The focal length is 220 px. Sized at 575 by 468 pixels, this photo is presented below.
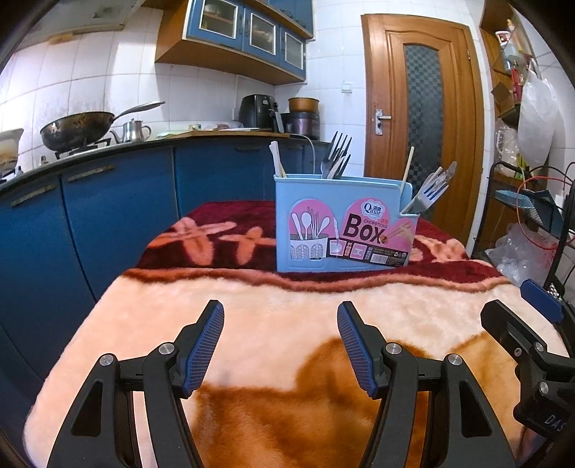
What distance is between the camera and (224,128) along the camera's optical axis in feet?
3.302

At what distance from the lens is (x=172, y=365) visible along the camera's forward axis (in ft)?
0.219

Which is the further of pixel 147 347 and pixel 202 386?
pixel 147 347

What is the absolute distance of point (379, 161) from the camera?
1304 mm

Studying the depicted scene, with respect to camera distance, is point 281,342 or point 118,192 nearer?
point 281,342

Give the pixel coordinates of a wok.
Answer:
(77, 129)

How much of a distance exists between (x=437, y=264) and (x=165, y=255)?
0.399 m

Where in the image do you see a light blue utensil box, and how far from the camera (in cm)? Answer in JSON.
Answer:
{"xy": [345, 223], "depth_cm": 24.1}

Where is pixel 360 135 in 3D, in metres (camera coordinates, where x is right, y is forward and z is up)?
(0.557, 1.381, 0.795)

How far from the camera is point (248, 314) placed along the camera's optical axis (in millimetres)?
192

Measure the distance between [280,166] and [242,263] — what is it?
0.438 ft

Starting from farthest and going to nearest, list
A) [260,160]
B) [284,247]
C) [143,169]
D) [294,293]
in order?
[260,160] > [143,169] > [284,247] > [294,293]

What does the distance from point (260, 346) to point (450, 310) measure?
0.199 m

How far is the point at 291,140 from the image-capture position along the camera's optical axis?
3.728ft

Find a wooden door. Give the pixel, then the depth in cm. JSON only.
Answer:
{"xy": [423, 125], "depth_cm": 107.0}

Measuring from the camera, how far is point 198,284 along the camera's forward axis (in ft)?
0.750

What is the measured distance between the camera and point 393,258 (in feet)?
0.879

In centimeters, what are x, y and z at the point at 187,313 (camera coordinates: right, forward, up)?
(-8.9, 18.8, -6.3)

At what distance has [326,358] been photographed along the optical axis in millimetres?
151

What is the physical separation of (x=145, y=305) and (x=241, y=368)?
0.414 feet

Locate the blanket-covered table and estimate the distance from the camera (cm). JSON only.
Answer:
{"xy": [252, 316], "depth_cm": 19.0}
